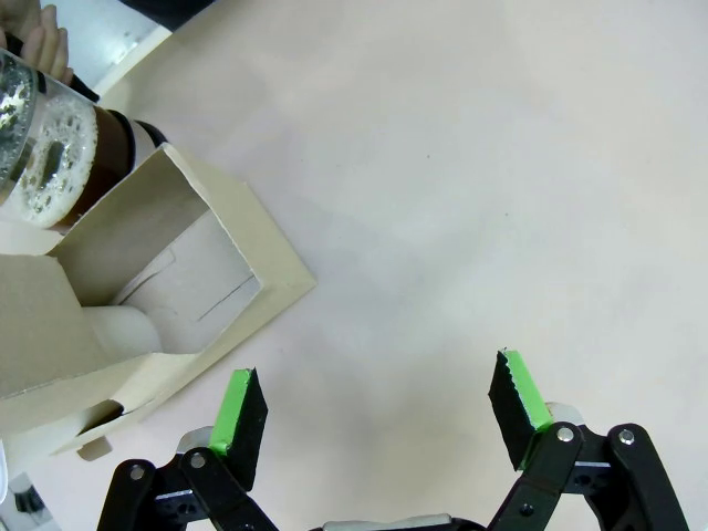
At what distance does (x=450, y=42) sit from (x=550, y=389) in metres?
0.240

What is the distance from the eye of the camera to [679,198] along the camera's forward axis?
0.213m

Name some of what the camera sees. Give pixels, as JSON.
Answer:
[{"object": "carrier", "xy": [260, 250]}]

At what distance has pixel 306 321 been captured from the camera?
0.247 m

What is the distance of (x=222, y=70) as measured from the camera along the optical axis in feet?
0.871

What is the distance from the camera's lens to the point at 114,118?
21.8cm

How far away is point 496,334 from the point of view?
0.753ft

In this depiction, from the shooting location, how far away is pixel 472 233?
0.770 ft

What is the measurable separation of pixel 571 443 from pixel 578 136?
0.219 m

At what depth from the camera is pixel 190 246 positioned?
10.29 inches

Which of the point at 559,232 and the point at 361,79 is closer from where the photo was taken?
the point at 559,232

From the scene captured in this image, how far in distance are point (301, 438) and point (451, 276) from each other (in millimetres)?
141

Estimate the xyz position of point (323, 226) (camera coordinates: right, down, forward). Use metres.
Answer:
(-0.019, -0.028, 0.248)

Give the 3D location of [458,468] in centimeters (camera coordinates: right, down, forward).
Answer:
(6.6, 12.5, 22.8)

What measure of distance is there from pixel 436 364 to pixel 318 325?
0.076 meters

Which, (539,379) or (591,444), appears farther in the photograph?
(539,379)

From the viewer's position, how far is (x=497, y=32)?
23.7cm
